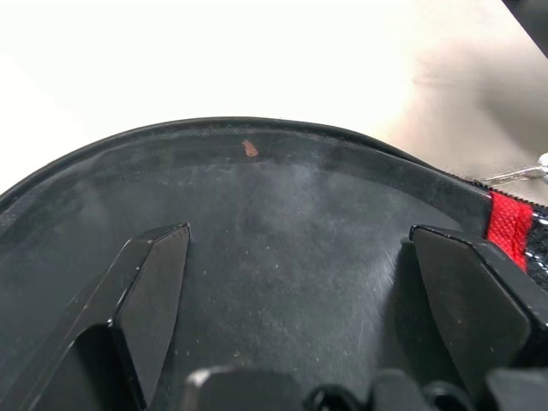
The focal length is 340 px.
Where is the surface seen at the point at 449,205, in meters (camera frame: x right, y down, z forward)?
(0.057, 0.000, 0.110)

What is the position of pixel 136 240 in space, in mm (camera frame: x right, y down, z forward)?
(-35, 8, 85)

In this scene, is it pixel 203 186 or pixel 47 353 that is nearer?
pixel 47 353

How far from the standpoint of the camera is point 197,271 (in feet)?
0.332

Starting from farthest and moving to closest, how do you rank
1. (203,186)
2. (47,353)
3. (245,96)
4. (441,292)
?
1. (245,96)
2. (203,186)
3. (441,292)
4. (47,353)

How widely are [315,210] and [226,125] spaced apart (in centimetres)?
4.9

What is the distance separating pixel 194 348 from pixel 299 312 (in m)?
0.029

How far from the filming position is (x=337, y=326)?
3.62 inches

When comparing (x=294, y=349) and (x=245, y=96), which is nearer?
(x=294, y=349)

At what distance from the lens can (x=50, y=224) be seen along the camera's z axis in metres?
0.106

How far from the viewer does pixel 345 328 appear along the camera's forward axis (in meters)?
0.092

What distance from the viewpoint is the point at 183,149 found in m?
0.126

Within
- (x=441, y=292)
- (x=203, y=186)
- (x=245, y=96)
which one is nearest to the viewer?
(x=441, y=292)

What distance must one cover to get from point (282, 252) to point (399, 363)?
0.044 m

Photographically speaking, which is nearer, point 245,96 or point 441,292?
point 441,292

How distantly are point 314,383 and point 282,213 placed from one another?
51mm

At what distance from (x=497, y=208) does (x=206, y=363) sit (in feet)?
0.325

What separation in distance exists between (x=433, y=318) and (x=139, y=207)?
3.78 inches

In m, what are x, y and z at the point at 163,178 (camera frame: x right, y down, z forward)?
(-0.039, -0.010, 0.120)

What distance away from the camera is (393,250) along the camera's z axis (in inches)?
4.14

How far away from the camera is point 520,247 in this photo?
0.103 metres

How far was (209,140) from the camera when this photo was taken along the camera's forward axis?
0.419ft

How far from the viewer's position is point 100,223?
0.356ft
